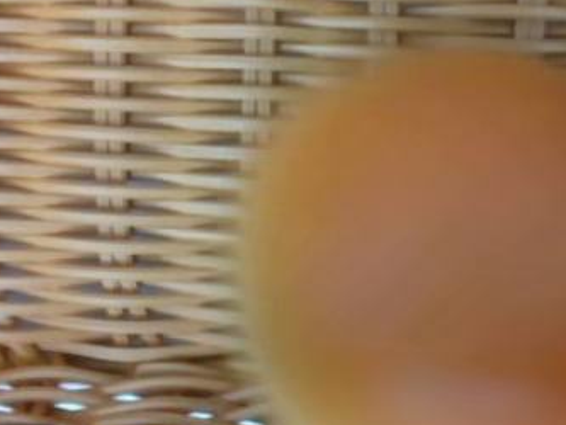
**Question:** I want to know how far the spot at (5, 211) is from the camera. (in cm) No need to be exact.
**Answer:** 21

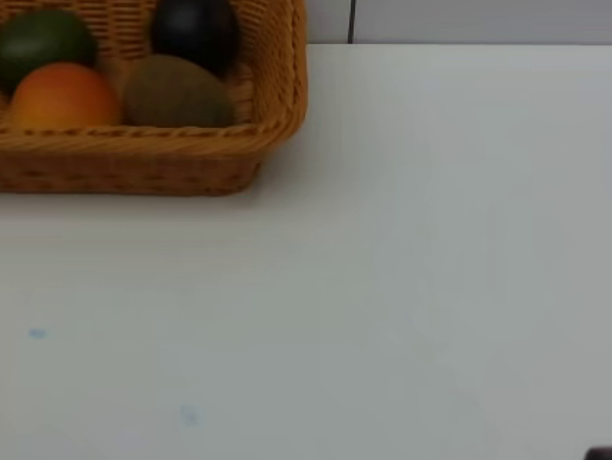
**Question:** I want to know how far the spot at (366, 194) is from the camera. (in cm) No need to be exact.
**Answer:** 51

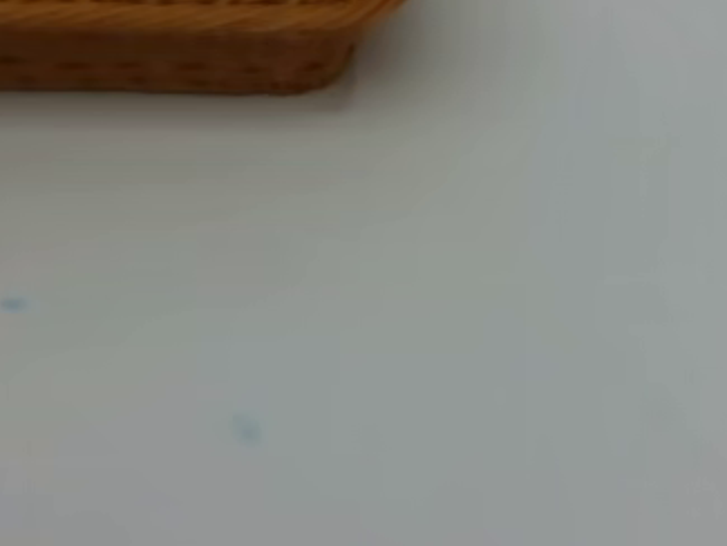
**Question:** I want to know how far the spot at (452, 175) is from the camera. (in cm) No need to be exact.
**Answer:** 47

